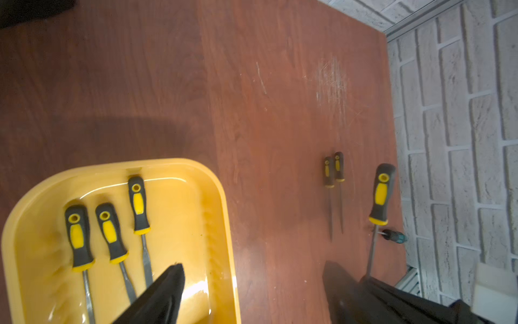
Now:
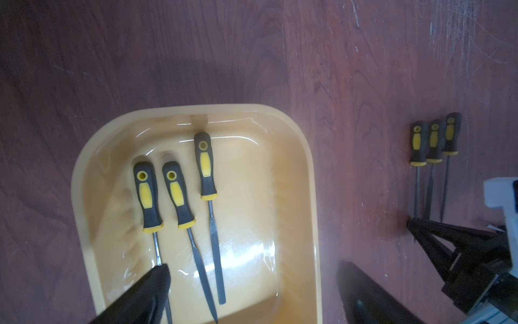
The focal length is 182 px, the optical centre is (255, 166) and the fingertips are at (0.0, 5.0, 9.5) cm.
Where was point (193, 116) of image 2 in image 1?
[127, 168]
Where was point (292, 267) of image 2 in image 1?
[221, 286]
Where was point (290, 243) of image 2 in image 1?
[218, 264]
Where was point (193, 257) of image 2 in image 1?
[125, 289]
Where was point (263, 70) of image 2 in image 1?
[192, 125]
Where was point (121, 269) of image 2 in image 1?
[46, 311]
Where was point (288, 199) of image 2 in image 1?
[214, 227]
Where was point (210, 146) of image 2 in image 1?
[143, 187]
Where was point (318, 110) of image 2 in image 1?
[239, 153]
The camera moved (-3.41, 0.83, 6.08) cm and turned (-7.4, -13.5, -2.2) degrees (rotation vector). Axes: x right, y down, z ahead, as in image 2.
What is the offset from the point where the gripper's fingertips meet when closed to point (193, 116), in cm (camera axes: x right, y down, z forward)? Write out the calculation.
Same point in image 1: (127, 168)
Lens distortion: small, but non-square pixels can throw off triangulation
Estimated depth: about 12.9 cm
Right of the camera: about -4.3 cm
Down from the camera: about -3.4 cm
Offset = (right, down, depth) - fingertips = (-4.3, -3.4, 12.9) - (0.0, 5.0, 9.5) = (-4.3, -8.4, 3.4) cm
Would the fingertips close on that exact spot? no
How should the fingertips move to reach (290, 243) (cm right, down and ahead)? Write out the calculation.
Same point in image 1: (218, 264)
Lens distortion: small
Without the rotation = (218, 264) rotated by (7.4, 13.5, 2.2) degrees = (259, 233)
Parallax in x = 259 - 290 = -31 px
Pixels from centre = 259 - 255 = 4 px
Depth = (focal length * move right - pixels from centre * move ahead) / parallax = (182 * (-3.41) - 4 * 6.08) / (-31) = (-620.62 - 24.32) / (-31) = -644.94 / (-31) = 20.8 cm
Right of the camera: about 4.0 cm
Down from the camera: about 8.1 cm
Offset = (right, down, depth) - fingertips = (4.0, 8.1, 20.8) - (0.0, 5.0, 9.5) = (4.0, 3.1, 11.3) cm
Would the fingertips close on that exact spot? no
